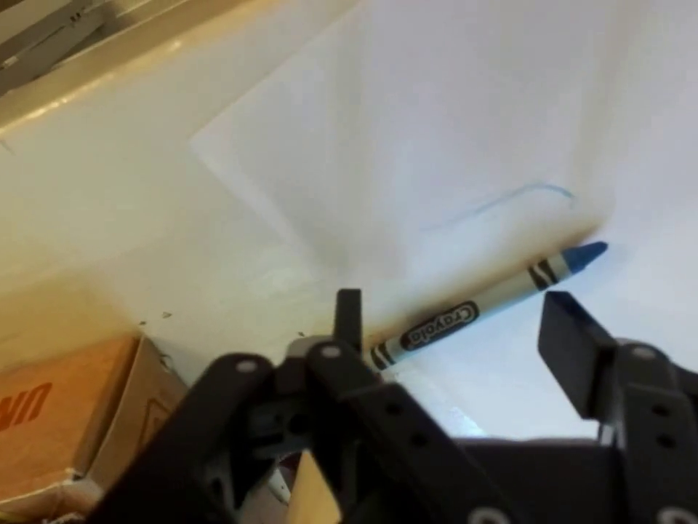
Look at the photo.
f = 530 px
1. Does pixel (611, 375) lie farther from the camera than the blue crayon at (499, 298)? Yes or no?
no
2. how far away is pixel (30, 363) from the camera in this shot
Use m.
0.191 m
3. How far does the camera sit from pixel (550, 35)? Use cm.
12.6 cm
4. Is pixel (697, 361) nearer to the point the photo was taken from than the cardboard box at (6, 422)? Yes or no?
no
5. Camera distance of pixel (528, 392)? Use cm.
20.9 cm
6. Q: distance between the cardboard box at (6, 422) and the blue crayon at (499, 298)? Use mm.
160 mm
